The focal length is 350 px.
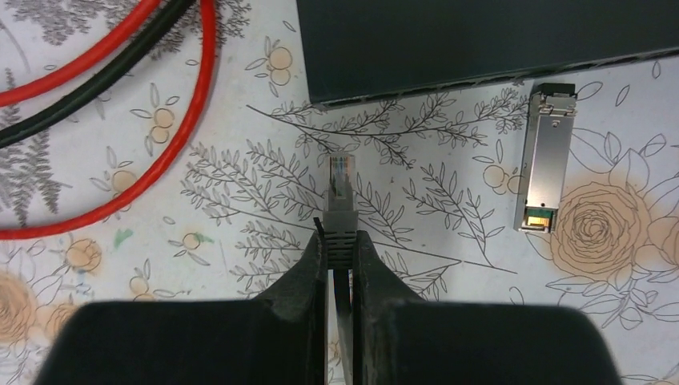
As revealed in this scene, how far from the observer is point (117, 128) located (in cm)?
16.2

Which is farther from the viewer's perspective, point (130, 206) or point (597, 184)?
point (130, 206)

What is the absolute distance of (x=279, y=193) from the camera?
0.157 metres

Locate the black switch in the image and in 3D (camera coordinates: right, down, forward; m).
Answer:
(480, 39), at (0.048, -0.054, 0.119)

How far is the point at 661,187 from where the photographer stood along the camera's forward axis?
141mm

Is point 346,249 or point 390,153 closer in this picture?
point 346,249

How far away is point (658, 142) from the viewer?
0.456 feet

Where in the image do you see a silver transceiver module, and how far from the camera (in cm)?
(544, 156), 13.5 cm

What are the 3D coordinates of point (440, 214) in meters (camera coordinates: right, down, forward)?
(0.043, 0.008, 0.151)

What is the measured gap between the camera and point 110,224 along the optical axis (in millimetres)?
168

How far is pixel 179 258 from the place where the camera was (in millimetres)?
165

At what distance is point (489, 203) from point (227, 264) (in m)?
0.122

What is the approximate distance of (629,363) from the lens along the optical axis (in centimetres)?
14.9

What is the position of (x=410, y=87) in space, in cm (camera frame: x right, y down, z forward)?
(2.4, -3.9, 12.3)

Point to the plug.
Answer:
(339, 180)

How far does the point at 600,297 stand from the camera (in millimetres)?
147

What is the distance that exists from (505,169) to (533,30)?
0.178 feet

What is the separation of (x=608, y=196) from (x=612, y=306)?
48 millimetres

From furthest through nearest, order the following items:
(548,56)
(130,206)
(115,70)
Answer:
(130,206)
(115,70)
(548,56)

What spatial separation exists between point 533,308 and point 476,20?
114 millimetres
